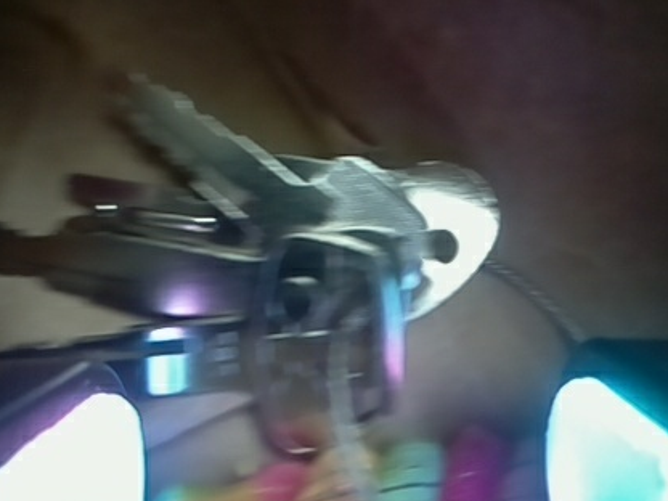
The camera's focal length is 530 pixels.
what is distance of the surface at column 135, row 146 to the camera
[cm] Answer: 7.6
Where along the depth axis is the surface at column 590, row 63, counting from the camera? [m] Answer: 0.072
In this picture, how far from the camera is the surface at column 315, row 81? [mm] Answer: 88
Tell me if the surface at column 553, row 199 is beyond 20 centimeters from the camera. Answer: no
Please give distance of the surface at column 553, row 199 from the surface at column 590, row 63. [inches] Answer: 0.9
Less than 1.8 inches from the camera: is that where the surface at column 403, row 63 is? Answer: no
